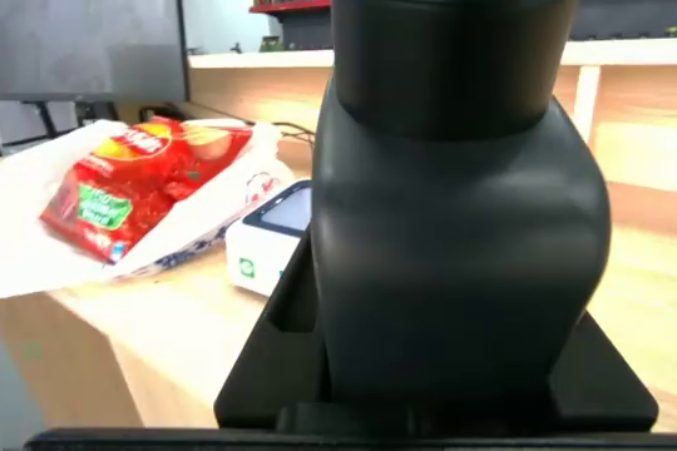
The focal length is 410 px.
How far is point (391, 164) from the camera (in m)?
0.052
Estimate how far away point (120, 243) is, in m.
0.376
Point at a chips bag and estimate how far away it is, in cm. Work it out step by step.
Position in the image: (148, 168)
Edges: (66, 238), (196, 125)
Size in pixels = sqrt((196 - 66)**2 + (238 - 125)**2) = 172 px
Actual size ~ 17.1 cm
Depth = focal length * actual size / size in pixels = 410 * 17.1 / 172 = 40.8 cm
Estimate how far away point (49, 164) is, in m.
0.446
